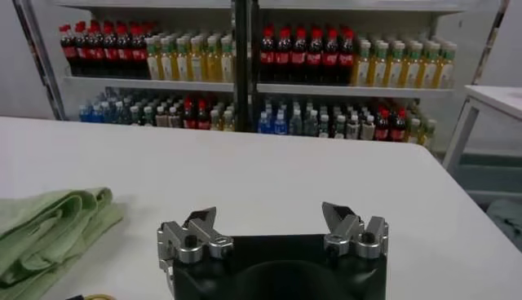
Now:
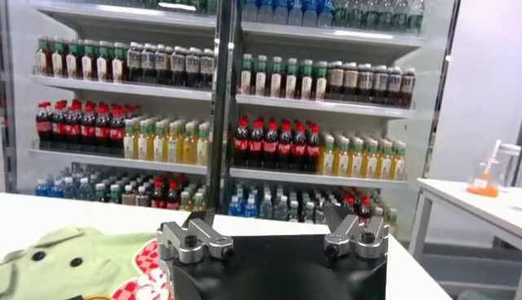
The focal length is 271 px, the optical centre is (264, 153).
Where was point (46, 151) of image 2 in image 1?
[79, 77]
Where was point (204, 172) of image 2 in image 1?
[231, 89]
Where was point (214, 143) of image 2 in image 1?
[239, 58]
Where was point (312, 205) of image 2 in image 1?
[343, 118]
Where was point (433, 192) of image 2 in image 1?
[482, 100]
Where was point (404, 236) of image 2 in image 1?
[440, 147]
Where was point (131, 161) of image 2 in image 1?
[159, 82]
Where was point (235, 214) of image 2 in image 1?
[264, 131]
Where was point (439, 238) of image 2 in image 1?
[480, 148]
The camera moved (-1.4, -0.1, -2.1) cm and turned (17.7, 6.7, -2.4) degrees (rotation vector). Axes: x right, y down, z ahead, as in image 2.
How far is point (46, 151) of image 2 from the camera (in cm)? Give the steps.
Same point in image 1: (79, 77)
Lens distortion: small
With the camera's turn undone = (79, 77) rotated by (-17.7, -6.7, 2.4) degrees = (40, 151)
Shift in x = 40 − 46 = -6 px, too small to triangulate
Depth by eye ≈ 130.4 cm
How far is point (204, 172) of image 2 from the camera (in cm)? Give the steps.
Same point in image 1: (231, 89)
Lens distortion: small
With the camera's turn undone = (231, 89) rotated by (-17.7, -6.7, 2.4) degrees = (200, 172)
Shift in x = 200 − 204 = -4 px, too small to triangulate
Depth by eye ≈ 130.9 cm
